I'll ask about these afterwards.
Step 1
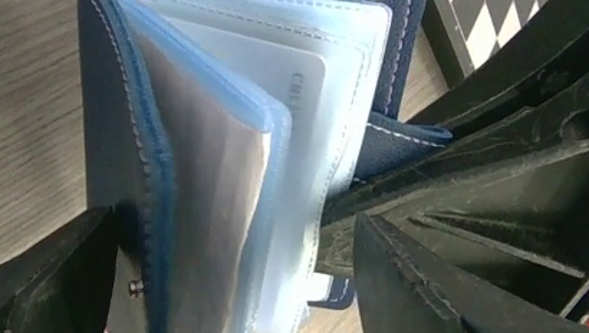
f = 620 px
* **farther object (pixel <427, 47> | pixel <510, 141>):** pixel <427, 47>
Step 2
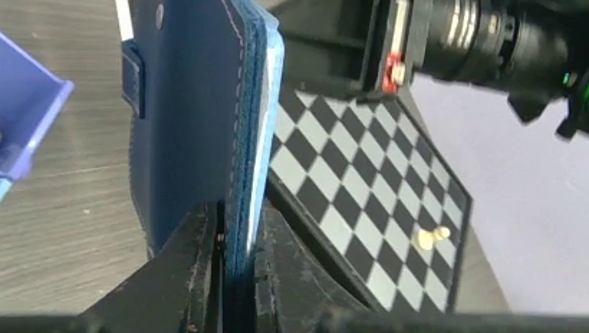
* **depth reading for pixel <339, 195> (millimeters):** 596
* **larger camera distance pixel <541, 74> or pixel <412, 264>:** pixel <412, 264>
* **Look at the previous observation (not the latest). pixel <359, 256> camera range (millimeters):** 139
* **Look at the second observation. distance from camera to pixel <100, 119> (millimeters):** 434
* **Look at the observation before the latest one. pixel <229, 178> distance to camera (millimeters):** 103
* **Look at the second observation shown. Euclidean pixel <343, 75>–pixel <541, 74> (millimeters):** 112
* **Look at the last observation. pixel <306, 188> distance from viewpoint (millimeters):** 557
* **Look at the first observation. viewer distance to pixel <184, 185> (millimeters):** 113
